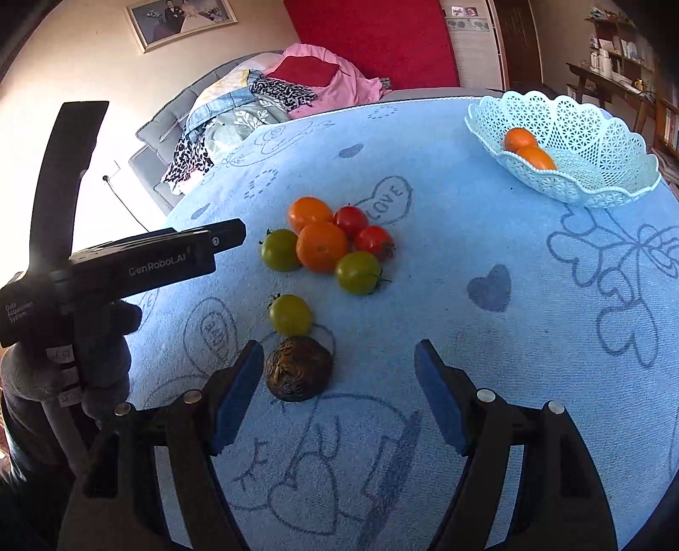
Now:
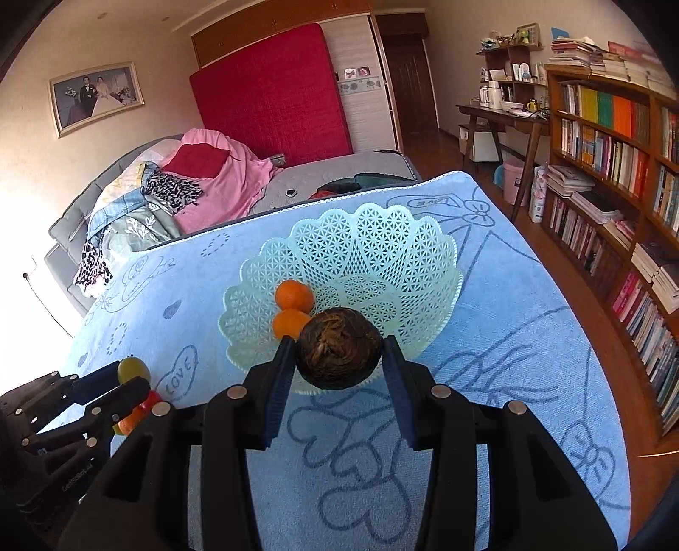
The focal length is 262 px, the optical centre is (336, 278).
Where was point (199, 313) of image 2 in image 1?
[394, 153]
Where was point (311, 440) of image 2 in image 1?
[575, 261]
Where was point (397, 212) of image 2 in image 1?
[590, 109]
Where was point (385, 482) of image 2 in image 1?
[638, 304]
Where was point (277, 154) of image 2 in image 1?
[382, 77]
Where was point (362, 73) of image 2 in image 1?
[470, 13]
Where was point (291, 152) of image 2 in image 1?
[395, 78]
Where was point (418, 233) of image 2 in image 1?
[608, 129]
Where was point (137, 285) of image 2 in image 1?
[282, 141]
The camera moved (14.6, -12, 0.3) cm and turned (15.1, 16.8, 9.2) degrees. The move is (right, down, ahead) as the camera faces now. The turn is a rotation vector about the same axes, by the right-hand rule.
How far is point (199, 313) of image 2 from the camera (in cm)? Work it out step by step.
In image 1: (394, 153)
Lens distortion: too large to triangulate
Depth ≈ 31.4 cm
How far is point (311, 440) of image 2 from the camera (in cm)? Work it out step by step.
In image 1: (575, 261)
Lens distortion: too large to triangulate
Depth ≈ 17.0 cm
